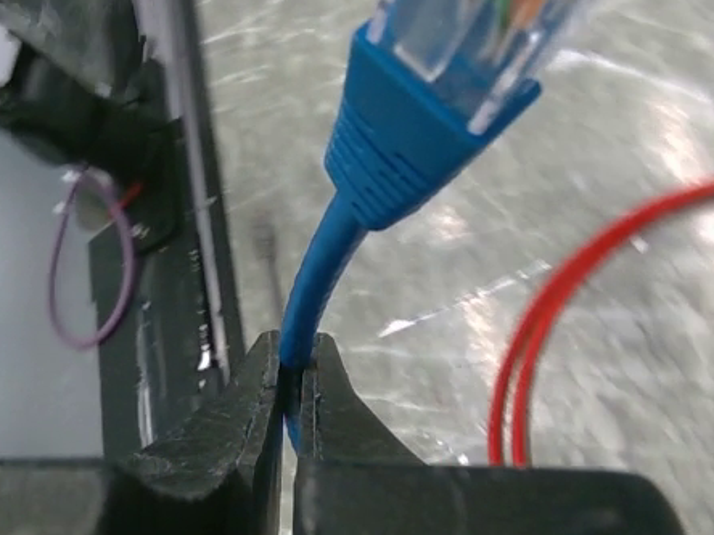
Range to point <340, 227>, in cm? about 9.8 cm
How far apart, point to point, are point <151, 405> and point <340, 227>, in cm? about 41.7 cm
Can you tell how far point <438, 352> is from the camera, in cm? about 36.3 cm
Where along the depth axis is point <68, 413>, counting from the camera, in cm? about 52.2 cm
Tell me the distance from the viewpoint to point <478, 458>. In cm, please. about 33.4 cm
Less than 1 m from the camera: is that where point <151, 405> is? yep
